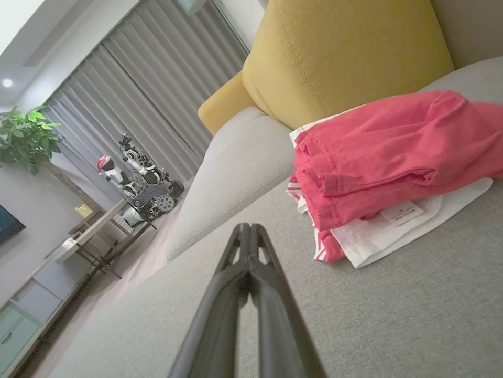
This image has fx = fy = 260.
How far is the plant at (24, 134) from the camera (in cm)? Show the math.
Real size ≈ 60.5 cm
Endpoints: (24, 113), (26, 168)
Apparent size = √((26 - 24)² + (168 - 113)²) = 55 px
Depth = focal length × real size / apparent size = 260 × 60.5 / 55 = 286.0 cm
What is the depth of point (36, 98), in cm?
318.0
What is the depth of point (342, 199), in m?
0.226
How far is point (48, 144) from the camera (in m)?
2.926
